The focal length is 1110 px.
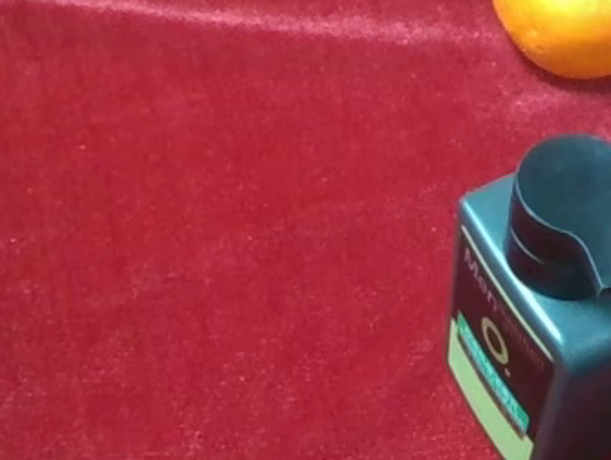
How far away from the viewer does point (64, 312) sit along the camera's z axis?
16.67 inches

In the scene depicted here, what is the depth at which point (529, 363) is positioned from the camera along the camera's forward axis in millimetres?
314

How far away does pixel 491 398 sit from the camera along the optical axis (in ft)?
1.18

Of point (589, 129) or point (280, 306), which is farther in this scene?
point (589, 129)

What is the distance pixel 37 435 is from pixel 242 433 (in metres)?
0.07

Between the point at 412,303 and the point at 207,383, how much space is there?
83mm

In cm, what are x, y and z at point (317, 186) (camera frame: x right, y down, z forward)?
(0.5, -1.8, 45.2)

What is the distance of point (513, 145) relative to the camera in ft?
1.50

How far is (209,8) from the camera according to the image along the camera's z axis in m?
0.51

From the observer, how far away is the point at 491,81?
0.48 m

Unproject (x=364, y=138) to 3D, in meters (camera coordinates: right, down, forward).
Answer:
(0.025, -0.038, 0.464)

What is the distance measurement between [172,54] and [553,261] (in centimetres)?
25.9

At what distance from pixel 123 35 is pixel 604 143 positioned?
0.28 metres

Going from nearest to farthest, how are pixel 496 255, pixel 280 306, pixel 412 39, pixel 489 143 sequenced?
pixel 496 255 < pixel 280 306 < pixel 489 143 < pixel 412 39

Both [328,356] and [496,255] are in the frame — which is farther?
[328,356]

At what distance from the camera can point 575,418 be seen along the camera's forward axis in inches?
12.76

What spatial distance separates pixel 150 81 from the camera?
488 mm

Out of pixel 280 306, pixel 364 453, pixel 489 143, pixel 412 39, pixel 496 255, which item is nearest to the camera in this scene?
pixel 496 255

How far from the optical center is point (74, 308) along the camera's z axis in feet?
1.39

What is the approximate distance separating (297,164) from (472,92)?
0.272 ft

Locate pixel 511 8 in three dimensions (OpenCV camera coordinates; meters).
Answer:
(0.085, -0.091, 0.461)

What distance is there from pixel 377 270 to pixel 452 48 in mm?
120

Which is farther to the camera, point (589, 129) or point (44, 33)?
point (44, 33)
